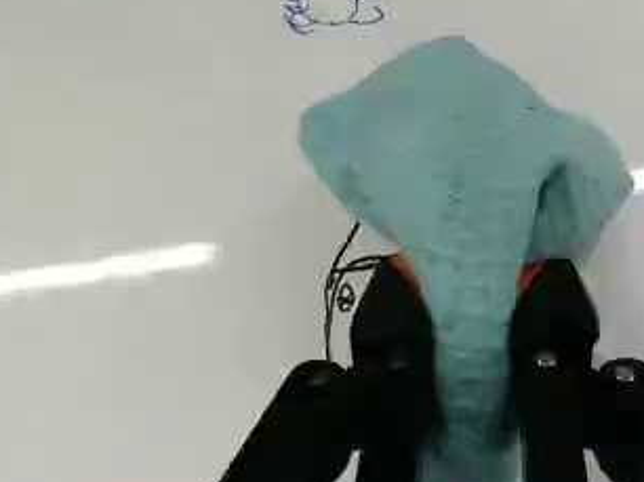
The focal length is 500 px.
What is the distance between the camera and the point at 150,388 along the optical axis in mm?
296

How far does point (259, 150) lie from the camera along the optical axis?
0.335 m

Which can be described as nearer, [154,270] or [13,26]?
[154,270]

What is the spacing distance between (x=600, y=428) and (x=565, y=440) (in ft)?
0.058

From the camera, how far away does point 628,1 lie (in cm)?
29.6

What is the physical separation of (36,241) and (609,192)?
1.071 ft

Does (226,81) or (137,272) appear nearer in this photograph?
(137,272)

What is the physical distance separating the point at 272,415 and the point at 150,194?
0.797ft

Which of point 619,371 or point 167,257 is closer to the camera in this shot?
point 619,371

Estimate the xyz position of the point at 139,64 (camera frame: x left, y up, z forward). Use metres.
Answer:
(0.126, 0.127, 0.392)

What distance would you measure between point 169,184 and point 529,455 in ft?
0.933

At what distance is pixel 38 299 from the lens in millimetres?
336

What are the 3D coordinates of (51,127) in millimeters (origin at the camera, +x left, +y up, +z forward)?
(174, 79, 388)

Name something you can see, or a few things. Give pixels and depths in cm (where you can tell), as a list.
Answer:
- black drawing (339, 276): 28.7 cm
- towel (459, 142)

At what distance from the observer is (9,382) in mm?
321

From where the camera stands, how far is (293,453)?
120 millimetres

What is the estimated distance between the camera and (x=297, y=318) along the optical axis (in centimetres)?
28.5

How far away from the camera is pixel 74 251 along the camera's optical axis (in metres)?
0.342
